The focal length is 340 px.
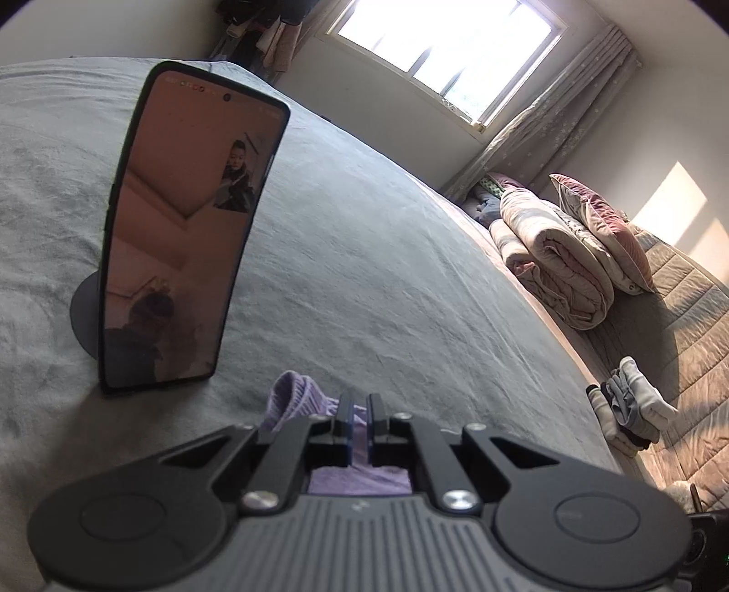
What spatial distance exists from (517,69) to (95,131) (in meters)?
2.85

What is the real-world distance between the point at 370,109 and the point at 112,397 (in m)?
2.54

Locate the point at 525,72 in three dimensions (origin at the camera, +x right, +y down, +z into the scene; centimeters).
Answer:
(129.2, -193.2, 189.1)

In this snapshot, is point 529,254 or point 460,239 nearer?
point 460,239

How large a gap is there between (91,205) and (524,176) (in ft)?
8.92

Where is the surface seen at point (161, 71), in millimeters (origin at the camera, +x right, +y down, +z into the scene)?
(-79, -100, 91)

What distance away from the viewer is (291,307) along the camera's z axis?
0.947 feet

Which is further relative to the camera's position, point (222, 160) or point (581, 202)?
point (581, 202)

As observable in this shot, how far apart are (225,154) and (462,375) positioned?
346 mm

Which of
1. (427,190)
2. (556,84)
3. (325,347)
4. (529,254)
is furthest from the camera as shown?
(556,84)

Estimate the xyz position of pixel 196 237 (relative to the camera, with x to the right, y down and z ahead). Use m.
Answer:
(-0.078, -0.040, 0.147)

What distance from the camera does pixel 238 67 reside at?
1187 millimetres

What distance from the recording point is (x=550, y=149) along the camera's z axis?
6.843ft

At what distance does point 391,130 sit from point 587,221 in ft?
5.26

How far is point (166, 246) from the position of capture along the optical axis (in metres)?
0.14

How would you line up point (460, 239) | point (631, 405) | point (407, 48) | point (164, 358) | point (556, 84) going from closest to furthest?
point (164, 358) → point (631, 405) → point (460, 239) → point (556, 84) → point (407, 48)

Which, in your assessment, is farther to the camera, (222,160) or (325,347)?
(325,347)

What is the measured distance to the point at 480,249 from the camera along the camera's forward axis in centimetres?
108.0

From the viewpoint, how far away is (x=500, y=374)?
45.8cm

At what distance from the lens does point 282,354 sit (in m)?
0.24

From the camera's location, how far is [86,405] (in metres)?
0.13

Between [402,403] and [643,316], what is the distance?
1.36m

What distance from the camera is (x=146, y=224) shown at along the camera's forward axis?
125 mm
